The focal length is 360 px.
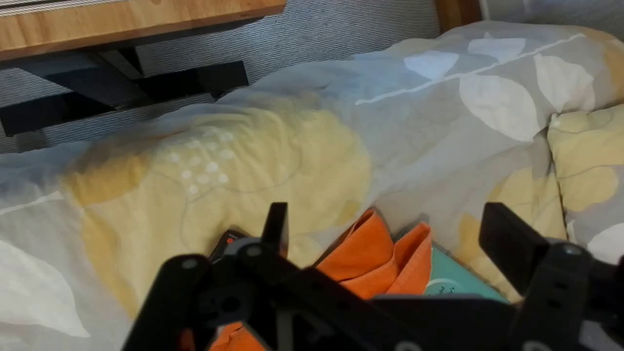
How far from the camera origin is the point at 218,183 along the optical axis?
0.481 m

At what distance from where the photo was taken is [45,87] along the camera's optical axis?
94.9cm

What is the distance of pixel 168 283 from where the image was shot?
0.322 ft

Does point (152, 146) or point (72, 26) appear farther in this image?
point (152, 146)

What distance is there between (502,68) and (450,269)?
1.147 feet

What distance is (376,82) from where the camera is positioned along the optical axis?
0.575 m

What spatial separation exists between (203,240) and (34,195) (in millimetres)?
209

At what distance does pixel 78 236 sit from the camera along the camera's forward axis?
44.7 centimetres

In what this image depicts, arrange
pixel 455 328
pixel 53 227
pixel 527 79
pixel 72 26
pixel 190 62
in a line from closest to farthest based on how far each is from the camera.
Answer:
pixel 455 328, pixel 72 26, pixel 53 227, pixel 527 79, pixel 190 62

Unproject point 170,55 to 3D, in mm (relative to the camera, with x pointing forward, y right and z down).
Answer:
(1046, -420, -355)

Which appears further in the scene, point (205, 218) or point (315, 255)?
point (315, 255)

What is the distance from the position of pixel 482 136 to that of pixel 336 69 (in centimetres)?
26.9

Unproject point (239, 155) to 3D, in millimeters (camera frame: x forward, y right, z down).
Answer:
(488, -102, -30)

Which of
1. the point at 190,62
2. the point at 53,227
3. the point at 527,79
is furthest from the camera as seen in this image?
the point at 190,62

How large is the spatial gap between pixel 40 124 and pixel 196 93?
1.294 feet

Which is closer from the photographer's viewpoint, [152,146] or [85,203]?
[85,203]

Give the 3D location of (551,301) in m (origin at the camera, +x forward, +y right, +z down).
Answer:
(0.085, 0.056, 0.029)

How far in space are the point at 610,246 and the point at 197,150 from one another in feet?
2.228

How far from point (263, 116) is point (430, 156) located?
0.268 m

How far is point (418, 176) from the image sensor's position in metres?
0.563

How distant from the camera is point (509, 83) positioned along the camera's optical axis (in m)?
0.604

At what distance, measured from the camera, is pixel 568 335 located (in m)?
0.072

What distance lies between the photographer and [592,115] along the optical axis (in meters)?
0.626
